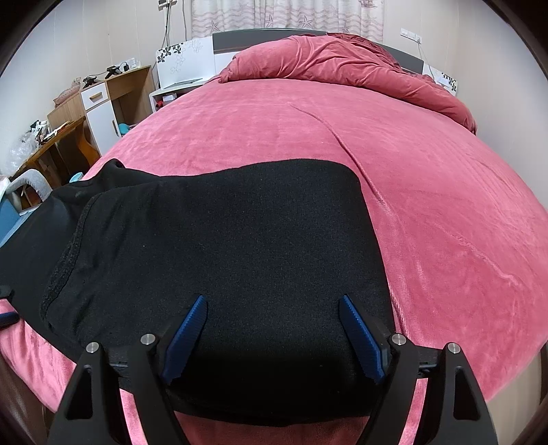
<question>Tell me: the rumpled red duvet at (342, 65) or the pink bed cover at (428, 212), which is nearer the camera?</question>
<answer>The pink bed cover.</answer>
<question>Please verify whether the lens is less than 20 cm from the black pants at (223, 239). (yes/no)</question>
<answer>Yes.</answer>
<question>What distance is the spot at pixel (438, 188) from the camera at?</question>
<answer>Approx. 23.8 cm.</answer>
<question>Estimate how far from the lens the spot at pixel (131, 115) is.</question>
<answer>Approx. 160.8 cm.</answer>
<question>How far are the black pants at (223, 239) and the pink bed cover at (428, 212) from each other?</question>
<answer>Approx. 23.3 cm.</answer>
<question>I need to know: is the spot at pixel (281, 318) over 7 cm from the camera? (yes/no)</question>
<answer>Yes.</answer>
